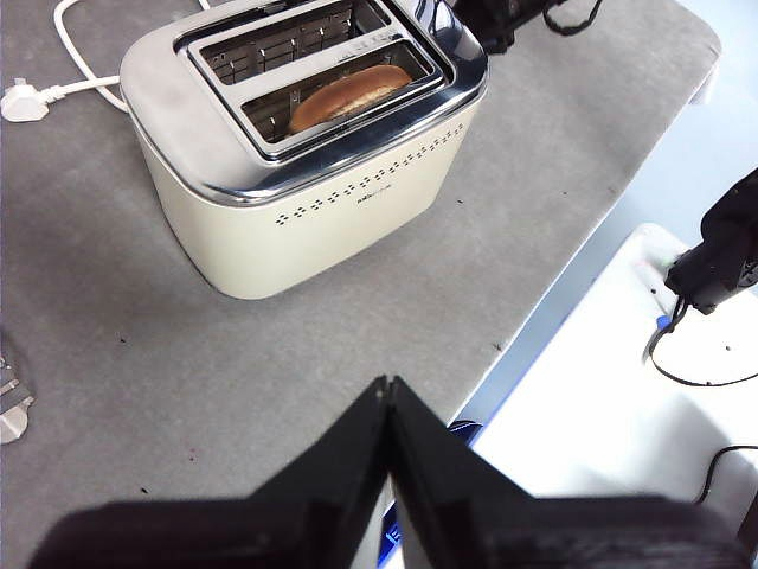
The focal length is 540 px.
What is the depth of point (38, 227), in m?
0.480
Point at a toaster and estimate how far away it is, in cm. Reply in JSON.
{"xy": [267, 204], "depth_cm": 33.3}
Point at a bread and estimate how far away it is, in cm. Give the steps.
Pixel: (359, 89)
Edge pixels: (292, 117), (404, 71)
Size in pixels = sqrt((404 - 292)^2 + (117 - 71)^2) = 121 px
Physical size ≈ 9.0 cm
Distance = focal length * physical size / size in pixels = 540 * 9.0 / 121 = 40.2 cm
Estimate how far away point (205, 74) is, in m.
0.351
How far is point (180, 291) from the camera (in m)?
0.479
